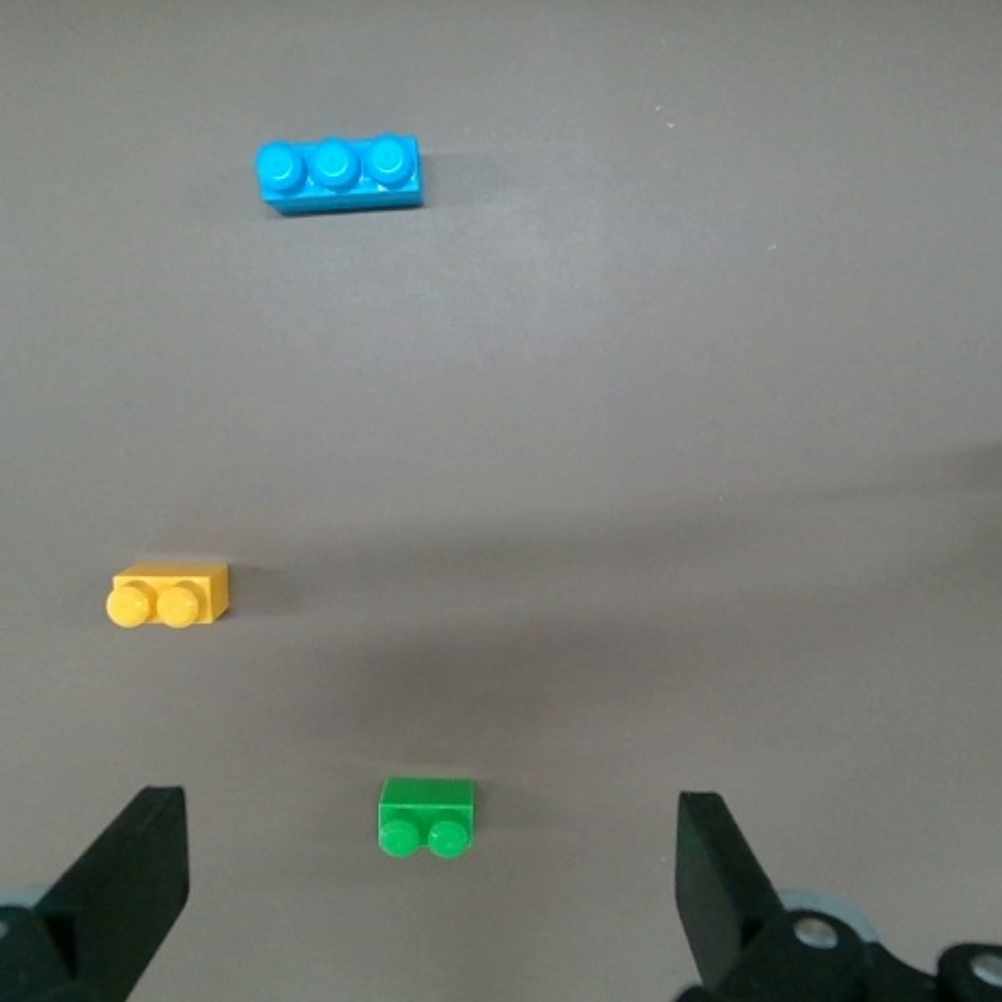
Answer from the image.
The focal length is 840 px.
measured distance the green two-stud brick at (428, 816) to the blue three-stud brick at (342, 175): 40.8 centimeters.
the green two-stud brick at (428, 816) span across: 6.3 centimeters.
